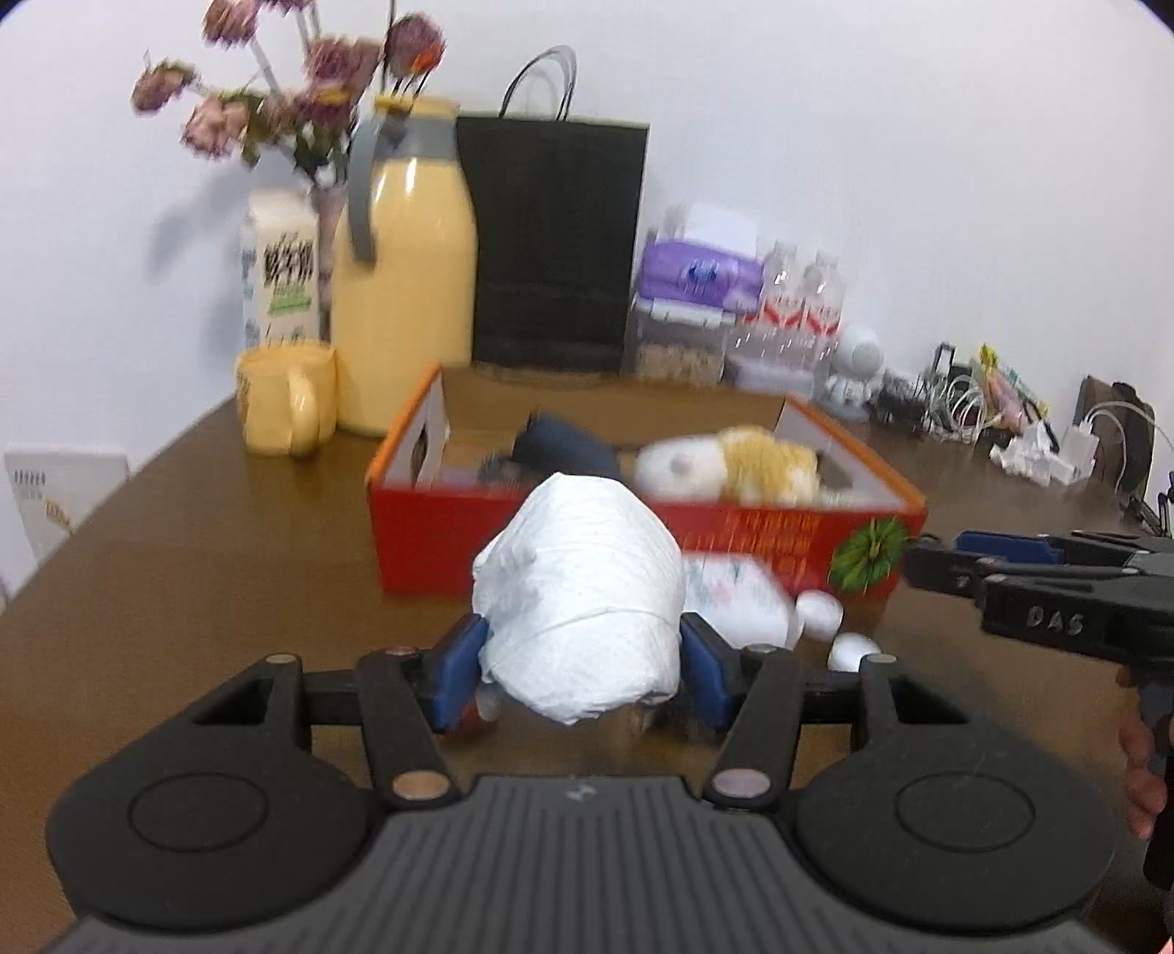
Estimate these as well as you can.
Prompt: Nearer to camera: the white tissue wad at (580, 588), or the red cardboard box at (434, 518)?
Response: The white tissue wad

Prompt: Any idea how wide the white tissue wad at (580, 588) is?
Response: 5.6 cm

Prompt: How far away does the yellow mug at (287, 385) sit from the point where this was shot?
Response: 40.0 cm

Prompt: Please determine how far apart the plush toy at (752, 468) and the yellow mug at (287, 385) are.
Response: 37.1 cm

